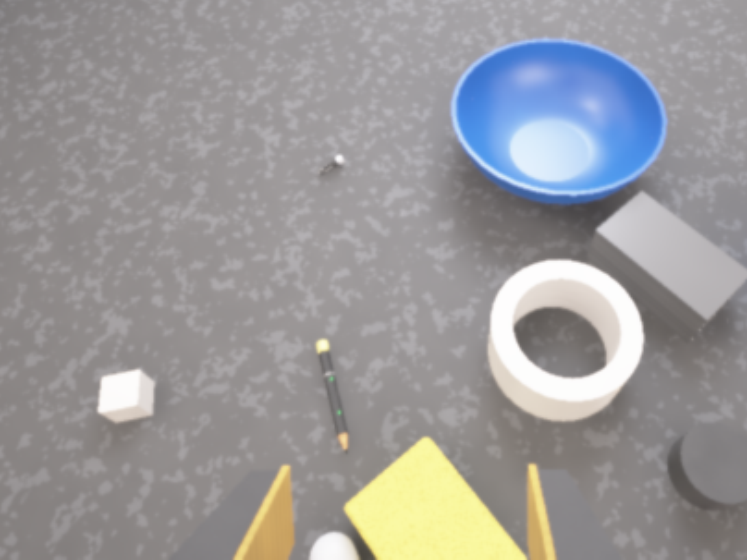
Query: How far from the tips of my gripper is the block @ 126,396? Tell me briefly.
Result: Distance is 375 mm.
Query: How far off is the sponge @ 428,512 from whoever took this picture? Tell me briefly.
Result: That's 354 mm.
Query: What's the approach-axis offset to the cap from the fingertips? Tell me briefly.
Result: Around 251 mm to go.
Query: Lateral offset direction of the cap relative to the TCP: left or right? Tell me briefly.
Result: Right, judging by the image.
Query: Work out how far left or right the pencil is from the claw. Tell me briefly.
Result: 82 mm left to line up with the pencil.
Query: left or right of the jaws: the roll of tape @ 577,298
Tell me briefly.
Result: Right, I think.
